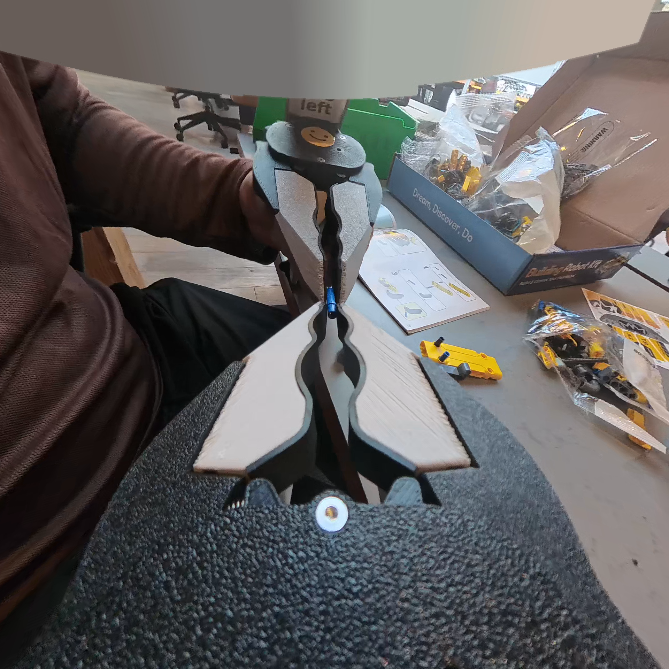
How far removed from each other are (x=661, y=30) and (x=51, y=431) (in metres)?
0.847

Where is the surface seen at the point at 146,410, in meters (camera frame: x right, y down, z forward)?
(-0.167, 0.068, 0.250)

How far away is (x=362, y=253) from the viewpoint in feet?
0.575

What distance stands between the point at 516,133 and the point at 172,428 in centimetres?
73.6

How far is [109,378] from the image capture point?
0.205m

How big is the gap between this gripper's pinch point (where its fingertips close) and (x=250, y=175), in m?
0.192

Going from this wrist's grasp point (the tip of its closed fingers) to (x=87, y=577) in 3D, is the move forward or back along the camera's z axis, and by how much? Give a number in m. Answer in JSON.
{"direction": "back", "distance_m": 0.106}

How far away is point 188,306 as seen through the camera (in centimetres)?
37.4

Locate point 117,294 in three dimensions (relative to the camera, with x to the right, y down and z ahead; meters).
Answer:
(-0.262, -0.048, 0.338)

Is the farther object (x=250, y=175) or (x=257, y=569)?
(x=250, y=175)

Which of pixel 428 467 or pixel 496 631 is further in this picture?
pixel 428 467

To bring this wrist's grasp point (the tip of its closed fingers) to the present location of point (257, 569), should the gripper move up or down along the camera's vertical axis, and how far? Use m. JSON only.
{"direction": "down", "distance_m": 0.051}

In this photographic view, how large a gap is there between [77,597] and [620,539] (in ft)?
0.870

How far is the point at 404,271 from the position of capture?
13.26 inches

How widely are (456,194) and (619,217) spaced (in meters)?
0.239

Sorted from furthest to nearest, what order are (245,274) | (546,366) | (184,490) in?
(245,274) → (546,366) → (184,490)

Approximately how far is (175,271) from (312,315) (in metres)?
1.412

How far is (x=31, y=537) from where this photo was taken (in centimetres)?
15.4

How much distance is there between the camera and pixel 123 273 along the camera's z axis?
868mm

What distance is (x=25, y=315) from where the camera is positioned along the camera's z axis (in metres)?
0.160

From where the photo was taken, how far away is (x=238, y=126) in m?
2.090

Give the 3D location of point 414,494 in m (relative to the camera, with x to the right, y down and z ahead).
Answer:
(0.017, 0.033, 0.058)

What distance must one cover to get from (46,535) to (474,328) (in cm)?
35.7

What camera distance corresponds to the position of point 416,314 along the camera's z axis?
0.289m

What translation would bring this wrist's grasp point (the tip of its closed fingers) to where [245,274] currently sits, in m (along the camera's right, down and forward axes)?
(-0.435, -0.283, 1.225)

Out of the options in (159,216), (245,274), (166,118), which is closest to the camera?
(159,216)

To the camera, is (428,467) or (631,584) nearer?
(428,467)
